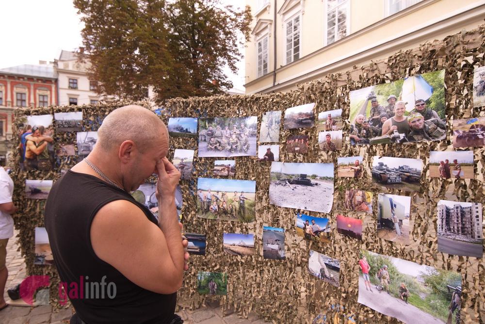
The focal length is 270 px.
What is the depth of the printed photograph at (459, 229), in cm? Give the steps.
Endpoints: (459, 201), (459, 256)
Real size ≈ 34.5 cm
Size in pixels = 256 − 201 = 55 px
Depth = focal length × real size ÷ size in pixels = 270 × 34.5 ÷ 55 = 169.4 cm
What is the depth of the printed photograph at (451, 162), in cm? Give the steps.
Endpoints: (428, 164), (473, 164)
Real size ≈ 29.1 cm
Size in pixels = 473 − 428 = 45 px
Depth = focal length × real size ÷ size in pixels = 270 × 29.1 ÷ 45 = 174.6 cm
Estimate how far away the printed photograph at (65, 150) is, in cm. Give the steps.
Endpoints: (57, 150), (75, 150)
Real size ≈ 24.9 cm
Size in pixels = 75 − 57 = 18 px
Depth = focal length × real size ÷ size in pixels = 270 × 24.9 ÷ 18 = 373.5 cm
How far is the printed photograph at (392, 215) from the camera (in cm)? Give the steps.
Endpoints: (395, 194), (394, 241)
Real size ≈ 35.1 cm
Size in pixels = √((395 − 394)² + (241 − 194)²) = 47 px
Depth = focal length × real size ÷ size in pixels = 270 × 35.1 ÷ 47 = 201.6 cm
